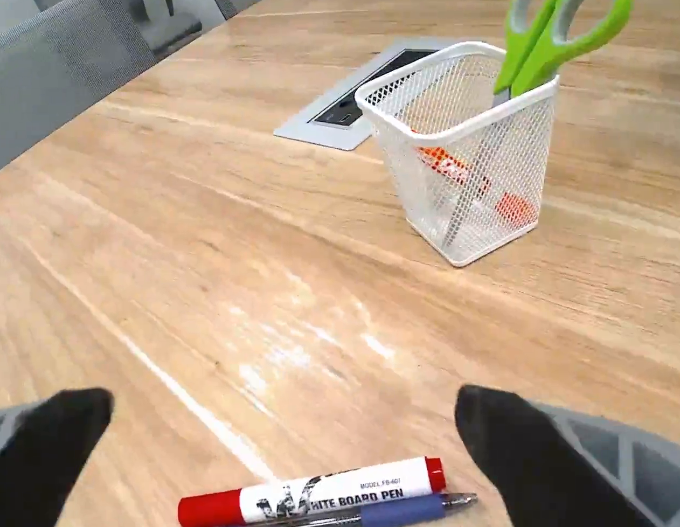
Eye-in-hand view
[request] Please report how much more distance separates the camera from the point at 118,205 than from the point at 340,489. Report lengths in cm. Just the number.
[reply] 31.2
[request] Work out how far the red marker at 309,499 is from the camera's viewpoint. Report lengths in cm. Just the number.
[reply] 24.7
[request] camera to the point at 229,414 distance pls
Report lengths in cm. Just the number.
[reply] 31.5
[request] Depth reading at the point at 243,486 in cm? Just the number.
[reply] 27.7
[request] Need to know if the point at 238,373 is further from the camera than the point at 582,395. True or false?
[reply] true
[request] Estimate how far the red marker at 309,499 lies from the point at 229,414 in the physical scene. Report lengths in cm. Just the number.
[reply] 8.9
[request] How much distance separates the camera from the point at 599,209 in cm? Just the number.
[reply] 36.2
